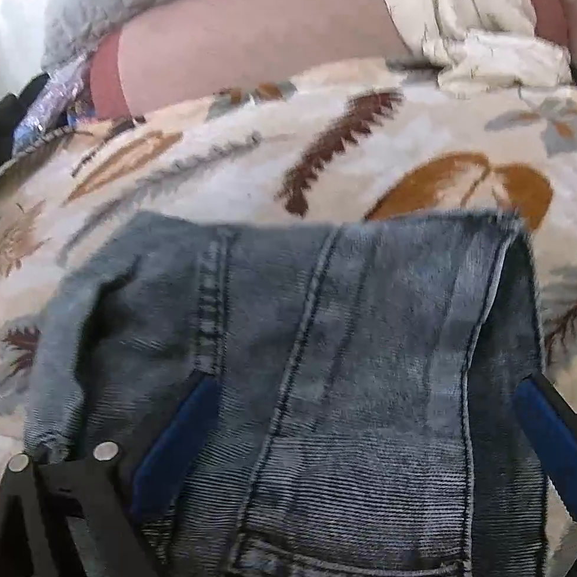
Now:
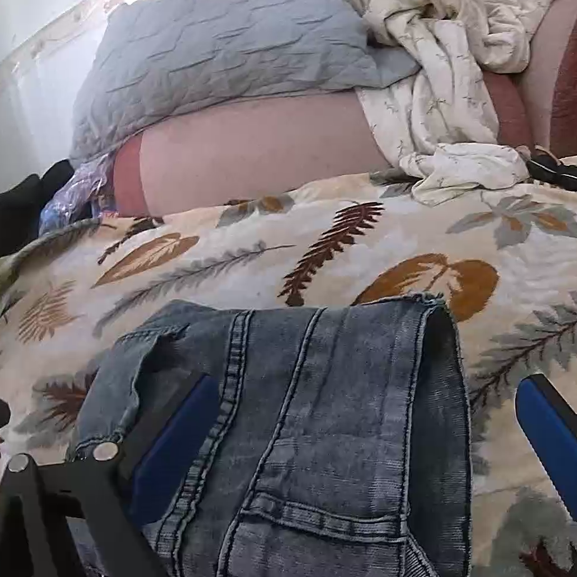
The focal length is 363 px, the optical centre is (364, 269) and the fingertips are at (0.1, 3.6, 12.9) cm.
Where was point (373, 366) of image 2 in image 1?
[416, 317]
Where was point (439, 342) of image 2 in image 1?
[510, 283]
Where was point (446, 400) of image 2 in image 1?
[515, 366]
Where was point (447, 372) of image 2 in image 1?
[519, 326]
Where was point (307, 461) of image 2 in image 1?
[322, 480]
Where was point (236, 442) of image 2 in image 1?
[215, 438]
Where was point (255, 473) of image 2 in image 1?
[245, 499]
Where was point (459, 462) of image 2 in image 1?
[533, 460]
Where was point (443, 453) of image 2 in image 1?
[511, 445]
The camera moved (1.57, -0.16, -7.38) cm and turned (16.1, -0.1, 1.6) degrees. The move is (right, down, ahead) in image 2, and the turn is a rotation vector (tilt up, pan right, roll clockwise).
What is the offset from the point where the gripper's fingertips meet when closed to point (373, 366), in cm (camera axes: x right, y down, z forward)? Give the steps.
Same point in image 1: (416, 317)
Lens distortion: small
Without the rotation = (416, 317) rotated by (-16.1, 0.1, -1.6) degrees = (424, 426)
Shift in y = 426 - 366 = 60 px
Pixels from centre = 426 - 269 = 157 px
Depth = (focal length · move down - pixels from centre · move ahead) / shift = (363 · (-0.16) - 157 · (-7.38)) / 60 = (-58.08 - (-1158.66)) / 60 = 1100.58 / 60 = 18.3 cm
Right of the camera = (x - centre x) · depth / focal length = (373 - 364) · 18.3 / 363 = 0.5 cm
Down from the camera = (y - centre y) · depth / focal length = (366 - 269) · 18.3 / 363 = 4.9 cm
From the fingertips = (right, down, depth) - fingertips = (0.5, 4.9, 18.3) - (0.1, 3.6, 12.9) = (0.4, 1.3, 5.4) cm
Would closing now pinch that exact spot? no
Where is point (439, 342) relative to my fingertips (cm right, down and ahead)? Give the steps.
Same point in image 1: (510, 283)
Lens distortion: small
Without the rotation = (510, 283) rotated by (-16.1, 0.1, -1.6) degrees = (520, 385)
Shift in x = 520 - 439 = 81 px
Pixels from centre = 520 - 364 = 156 px
Depth = (focal length · move right - pixels from centre · move ahead) / shift = (363 · 1.57 - 156 · (-7.38)) / 81 = (569.91 - (-1151.28)) / 81 = 1721.19 / 81 = 21.2 cm
Right of the camera = (x - centre x) · depth / focal length = (439 - 364) · 21.2 / 363 = 4.4 cm
Down from the camera = (y - centre y) · depth / focal length = (342 - 269) · 21.2 / 363 = 4.3 cm
From the fingertips = (right, down, depth) - fingertips = (4.4, 4.3, 21.2) - (0.1, 3.6, 12.9) = (4.3, 0.7, 8.3) cm
Would closing now pinch that exact spot? no
